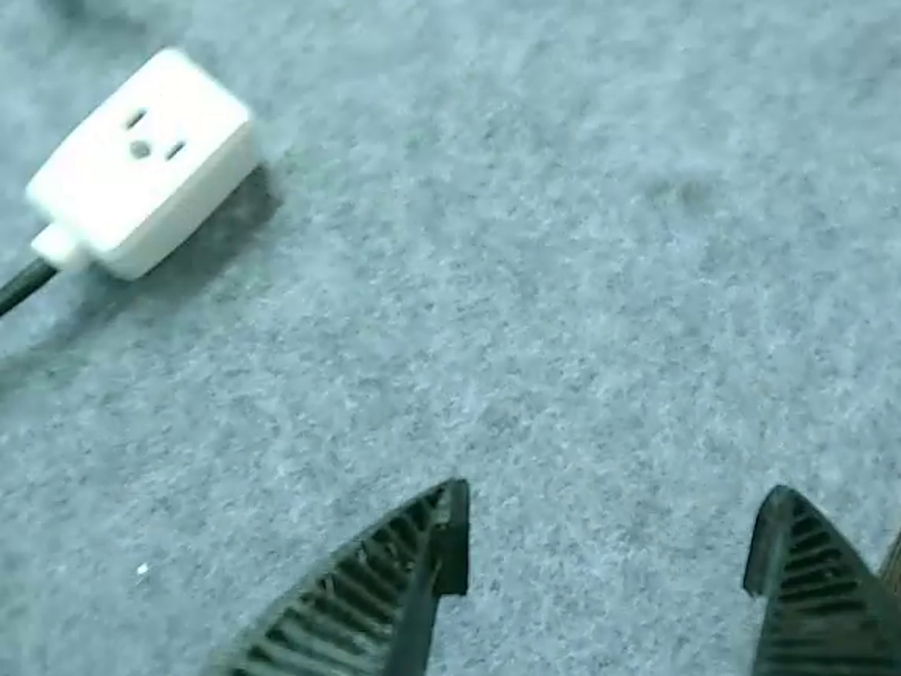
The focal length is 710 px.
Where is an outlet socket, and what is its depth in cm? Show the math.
Position in the image: (137, 164)
Edge pixels: (50, 264), (226, 88)
Size in pixels = √((226 − 50)² + (264 − 88)²) = 249 px
Actual size ≈ 5.6 cm
Distance from the camera = focal length × actual size / size in pixels = 710 × 5.6 / 249 = 16.0 cm
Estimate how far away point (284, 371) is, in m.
0.180
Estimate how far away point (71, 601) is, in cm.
16.2
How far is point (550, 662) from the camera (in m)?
0.176
